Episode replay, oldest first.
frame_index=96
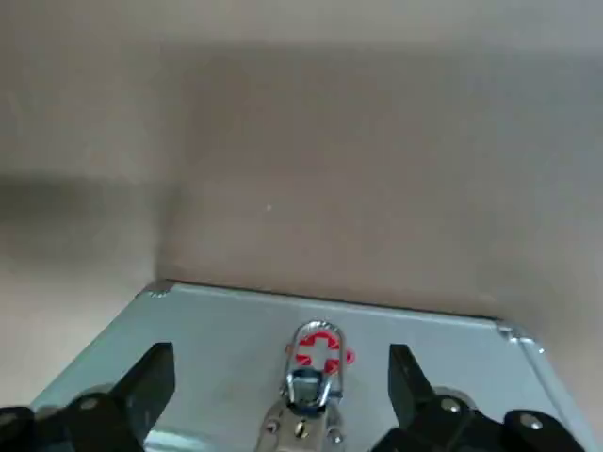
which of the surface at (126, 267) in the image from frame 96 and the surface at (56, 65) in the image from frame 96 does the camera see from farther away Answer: the surface at (126, 267) in the image from frame 96
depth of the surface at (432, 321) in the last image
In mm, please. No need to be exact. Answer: ~217 mm
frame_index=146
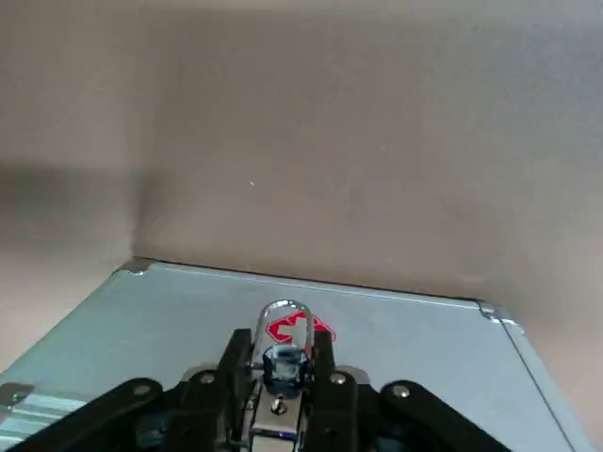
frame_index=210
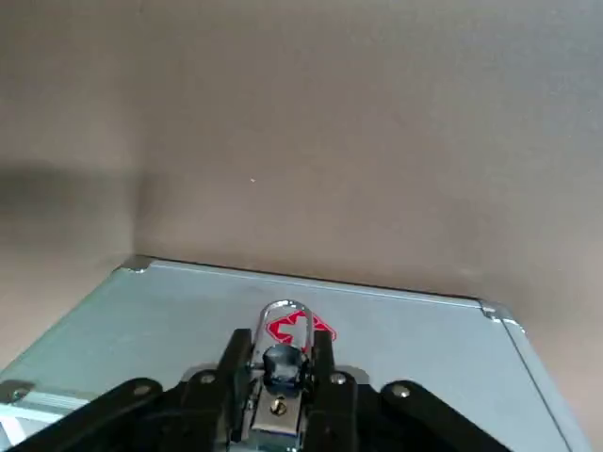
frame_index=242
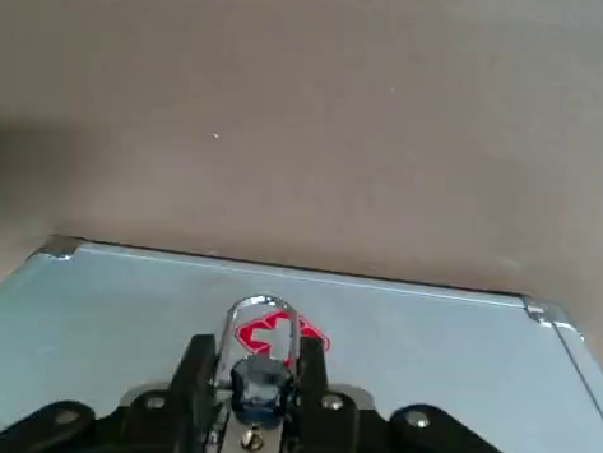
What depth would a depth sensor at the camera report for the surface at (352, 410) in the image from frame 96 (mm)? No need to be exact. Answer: ~159 mm
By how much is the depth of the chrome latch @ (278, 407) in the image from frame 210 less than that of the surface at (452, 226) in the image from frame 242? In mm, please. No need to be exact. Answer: 96 mm
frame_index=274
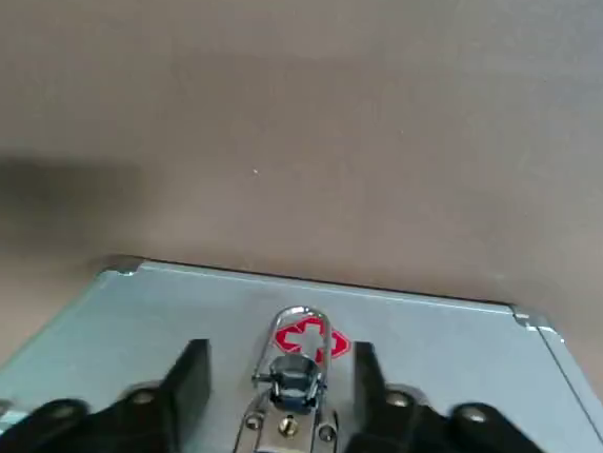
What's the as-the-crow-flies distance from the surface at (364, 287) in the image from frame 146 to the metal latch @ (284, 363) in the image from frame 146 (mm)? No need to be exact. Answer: ~109 mm
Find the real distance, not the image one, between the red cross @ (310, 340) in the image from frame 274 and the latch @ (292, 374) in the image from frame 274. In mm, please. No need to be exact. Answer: ~39 mm
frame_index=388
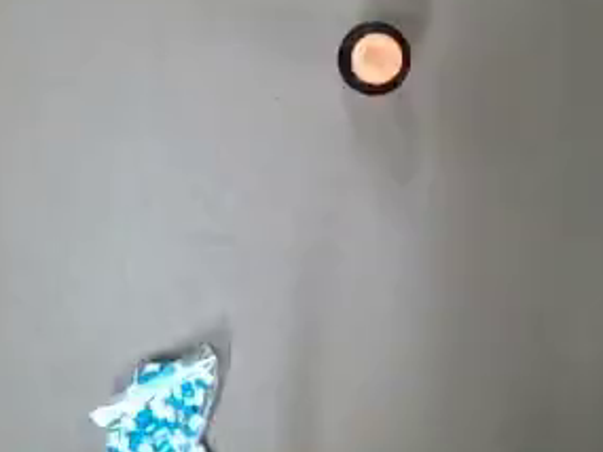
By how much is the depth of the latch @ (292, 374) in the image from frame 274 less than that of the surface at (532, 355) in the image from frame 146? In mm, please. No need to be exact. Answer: 44 mm
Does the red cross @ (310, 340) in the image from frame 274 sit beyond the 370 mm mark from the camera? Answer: no
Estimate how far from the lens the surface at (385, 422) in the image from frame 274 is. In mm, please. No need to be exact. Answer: ~95 mm
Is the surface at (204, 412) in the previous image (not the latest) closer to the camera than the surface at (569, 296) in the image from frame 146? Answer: yes
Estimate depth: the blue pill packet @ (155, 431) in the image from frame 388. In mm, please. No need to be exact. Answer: ~603 mm
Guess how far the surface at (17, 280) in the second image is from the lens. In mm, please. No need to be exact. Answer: ~266 mm
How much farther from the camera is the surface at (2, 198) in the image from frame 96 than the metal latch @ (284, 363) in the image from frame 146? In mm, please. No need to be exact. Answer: 114 mm
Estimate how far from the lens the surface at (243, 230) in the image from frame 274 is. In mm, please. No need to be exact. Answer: ~227 mm
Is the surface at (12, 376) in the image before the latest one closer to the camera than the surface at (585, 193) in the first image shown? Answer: yes
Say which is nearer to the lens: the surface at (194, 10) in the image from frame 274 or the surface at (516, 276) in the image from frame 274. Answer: the surface at (194, 10) in the image from frame 274
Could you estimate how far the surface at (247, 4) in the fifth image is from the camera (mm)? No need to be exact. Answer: ~179 mm
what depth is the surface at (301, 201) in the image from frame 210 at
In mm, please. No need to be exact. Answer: ~214 mm
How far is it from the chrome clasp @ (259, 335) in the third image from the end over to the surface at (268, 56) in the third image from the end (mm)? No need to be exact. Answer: ~108 mm
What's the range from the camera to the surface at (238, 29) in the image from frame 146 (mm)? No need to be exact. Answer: ~180 mm
